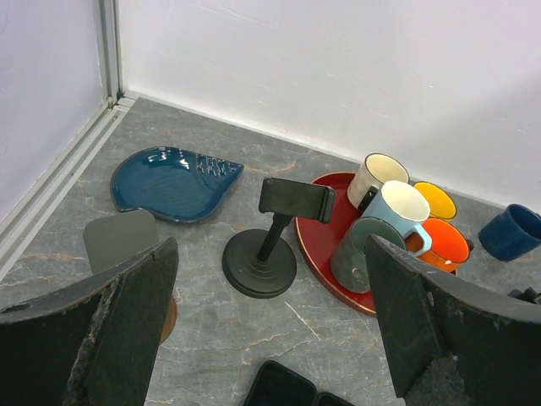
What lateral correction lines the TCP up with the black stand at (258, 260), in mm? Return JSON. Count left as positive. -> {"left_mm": 23}
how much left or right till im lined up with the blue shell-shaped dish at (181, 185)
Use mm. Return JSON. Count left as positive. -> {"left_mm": 151}
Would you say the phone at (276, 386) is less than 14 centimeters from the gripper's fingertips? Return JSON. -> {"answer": false}
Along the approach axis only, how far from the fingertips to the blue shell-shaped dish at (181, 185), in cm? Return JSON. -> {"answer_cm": 28.6}
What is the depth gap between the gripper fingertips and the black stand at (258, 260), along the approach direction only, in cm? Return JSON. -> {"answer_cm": 16.3}
